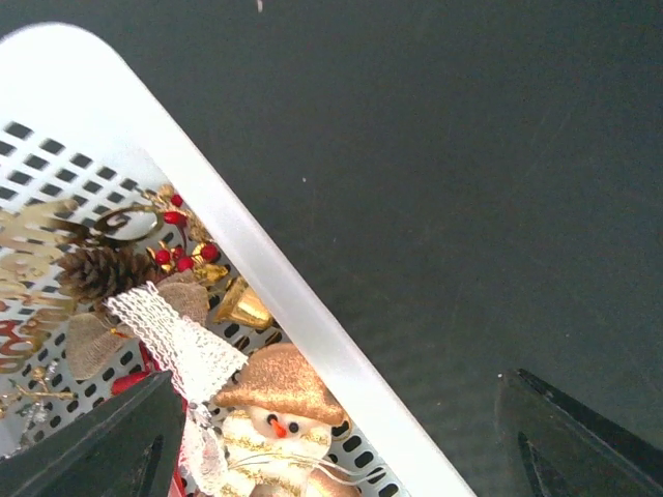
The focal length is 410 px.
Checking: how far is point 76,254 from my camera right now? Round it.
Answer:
20 centimetres.
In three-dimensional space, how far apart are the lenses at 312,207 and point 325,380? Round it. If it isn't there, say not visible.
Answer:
not visible
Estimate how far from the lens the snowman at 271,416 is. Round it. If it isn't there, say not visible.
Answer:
20 centimetres.
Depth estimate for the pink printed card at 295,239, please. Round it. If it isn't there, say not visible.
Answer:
not visible
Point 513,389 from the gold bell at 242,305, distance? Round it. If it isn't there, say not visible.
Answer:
14 centimetres.
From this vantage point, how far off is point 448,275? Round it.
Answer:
21 centimetres.
